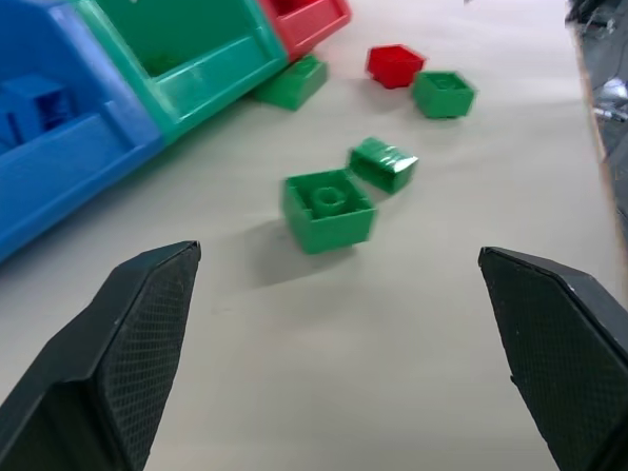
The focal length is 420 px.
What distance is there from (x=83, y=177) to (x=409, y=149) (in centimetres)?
18.1

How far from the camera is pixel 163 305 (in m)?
0.08

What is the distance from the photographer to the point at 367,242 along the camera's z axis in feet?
0.64

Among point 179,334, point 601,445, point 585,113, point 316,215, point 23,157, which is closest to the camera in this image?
point 601,445

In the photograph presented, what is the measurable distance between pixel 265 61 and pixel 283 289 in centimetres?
14.9

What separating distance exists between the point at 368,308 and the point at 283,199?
0.06 metres

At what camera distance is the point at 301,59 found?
284 millimetres

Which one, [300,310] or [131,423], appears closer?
[131,423]

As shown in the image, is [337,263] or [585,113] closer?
[337,263]

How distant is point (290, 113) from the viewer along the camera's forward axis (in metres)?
0.27

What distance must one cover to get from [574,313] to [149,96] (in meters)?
0.17

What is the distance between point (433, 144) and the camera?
0.863ft

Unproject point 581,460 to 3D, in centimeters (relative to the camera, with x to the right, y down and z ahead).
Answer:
(4.3, 3.6, 6.7)

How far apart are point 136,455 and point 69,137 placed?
0.13 meters

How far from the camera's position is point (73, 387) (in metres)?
0.06

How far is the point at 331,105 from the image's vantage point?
28.8 centimetres

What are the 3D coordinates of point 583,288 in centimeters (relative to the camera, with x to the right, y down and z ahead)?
(4.7, 0.9, 7.2)

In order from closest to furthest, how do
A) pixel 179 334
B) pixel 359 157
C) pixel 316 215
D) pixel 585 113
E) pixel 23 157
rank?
1. pixel 179 334
2. pixel 23 157
3. pixel 316 215
4. pixel 359 157
5. pixel 585 113

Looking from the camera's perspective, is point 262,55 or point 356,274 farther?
point 262,55

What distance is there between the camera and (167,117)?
0.18 m

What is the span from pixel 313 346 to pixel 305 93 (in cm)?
18.8

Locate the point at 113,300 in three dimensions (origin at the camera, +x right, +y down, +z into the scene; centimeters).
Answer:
(-3.3, 1.1, 6.7)

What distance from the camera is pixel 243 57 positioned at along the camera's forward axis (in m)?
0.23
